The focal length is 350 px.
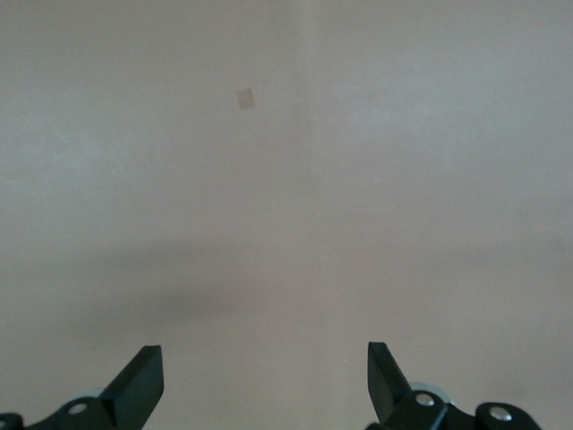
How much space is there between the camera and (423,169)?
0.559 meters

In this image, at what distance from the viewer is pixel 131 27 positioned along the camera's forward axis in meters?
0.518

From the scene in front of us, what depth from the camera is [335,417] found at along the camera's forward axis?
0.623m

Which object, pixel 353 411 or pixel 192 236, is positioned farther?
pixel 353 411

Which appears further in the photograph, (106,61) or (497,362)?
(497,362)

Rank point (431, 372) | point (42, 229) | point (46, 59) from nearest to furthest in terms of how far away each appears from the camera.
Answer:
point (46, 59), point (42, 229), point (431, 372)

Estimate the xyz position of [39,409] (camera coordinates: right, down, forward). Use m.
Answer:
(-0.439, 0.336, 0.606)

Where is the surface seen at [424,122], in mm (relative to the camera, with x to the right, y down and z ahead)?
(215, -153, 548)

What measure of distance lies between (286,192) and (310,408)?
0.389 metres

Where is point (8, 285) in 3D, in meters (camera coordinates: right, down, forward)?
(-0.467, 0.110, 0.572)

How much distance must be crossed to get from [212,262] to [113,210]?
181 mm

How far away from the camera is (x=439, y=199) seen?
22.34 inches

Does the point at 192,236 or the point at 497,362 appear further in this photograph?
the point at 497,362

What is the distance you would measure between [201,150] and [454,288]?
1.572ft

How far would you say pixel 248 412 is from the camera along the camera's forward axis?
61.7 cm

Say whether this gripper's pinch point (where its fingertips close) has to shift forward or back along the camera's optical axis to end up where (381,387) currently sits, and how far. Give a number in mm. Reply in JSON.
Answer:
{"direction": "back", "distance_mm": 39}

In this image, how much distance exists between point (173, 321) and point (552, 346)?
0.668 meters

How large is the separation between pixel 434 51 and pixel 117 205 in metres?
0.555

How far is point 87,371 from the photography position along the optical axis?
0.598 meters

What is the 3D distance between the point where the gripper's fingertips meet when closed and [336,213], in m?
0.418

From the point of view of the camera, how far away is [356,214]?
1.864 ft

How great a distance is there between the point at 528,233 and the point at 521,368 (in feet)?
0.811

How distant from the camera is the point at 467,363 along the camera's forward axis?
61.2cm

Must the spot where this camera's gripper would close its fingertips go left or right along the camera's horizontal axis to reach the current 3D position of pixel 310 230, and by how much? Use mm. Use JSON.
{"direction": "right", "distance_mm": 45}

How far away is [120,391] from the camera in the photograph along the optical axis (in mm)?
115

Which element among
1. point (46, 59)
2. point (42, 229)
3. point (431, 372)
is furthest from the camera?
point (431, 372)

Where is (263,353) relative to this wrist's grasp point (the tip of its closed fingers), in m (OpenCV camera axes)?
(-0.034, 0.171, 0.437)
